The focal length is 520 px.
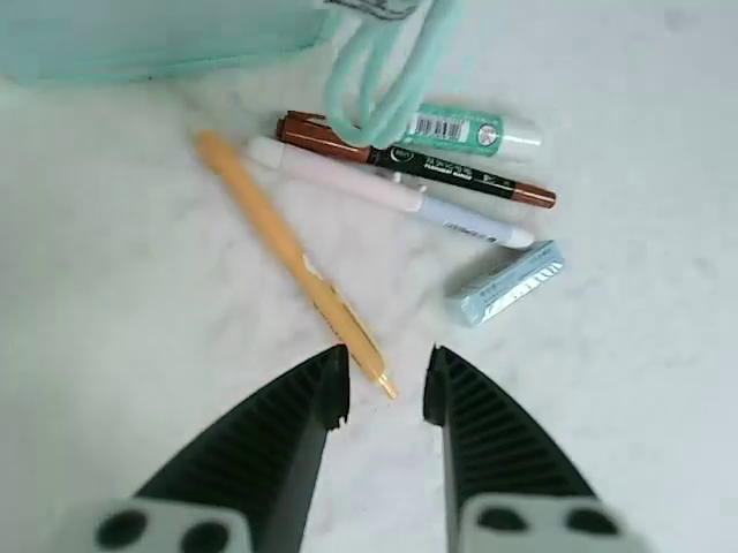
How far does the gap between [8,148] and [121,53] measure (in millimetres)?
57

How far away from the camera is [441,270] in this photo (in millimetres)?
251

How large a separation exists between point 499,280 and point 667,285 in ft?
0.370

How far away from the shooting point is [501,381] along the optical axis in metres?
0.260

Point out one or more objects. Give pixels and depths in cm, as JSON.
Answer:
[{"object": "mint-green fabric pouch", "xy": [151, 42], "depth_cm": 21.3}, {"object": "orange pen", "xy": [287, 258], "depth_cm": 22.8}, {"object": "green-labelled tube", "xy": [461, 129], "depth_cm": 23.7}]

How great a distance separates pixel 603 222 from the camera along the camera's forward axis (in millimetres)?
278

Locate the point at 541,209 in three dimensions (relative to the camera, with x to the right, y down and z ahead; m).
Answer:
(0.083, -0.035, 0.268)

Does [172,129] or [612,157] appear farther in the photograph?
[612,157]

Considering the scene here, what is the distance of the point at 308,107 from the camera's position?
0.769 ft

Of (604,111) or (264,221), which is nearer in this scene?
(264,221)

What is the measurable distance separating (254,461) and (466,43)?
0.758 ft

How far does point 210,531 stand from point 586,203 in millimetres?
253

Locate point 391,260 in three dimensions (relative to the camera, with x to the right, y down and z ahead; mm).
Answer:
(5, -7, 244)

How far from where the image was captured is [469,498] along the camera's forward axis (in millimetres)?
81

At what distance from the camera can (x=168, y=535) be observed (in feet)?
0.233

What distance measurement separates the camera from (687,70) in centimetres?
29.4

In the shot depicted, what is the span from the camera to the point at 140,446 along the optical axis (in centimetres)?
21.4
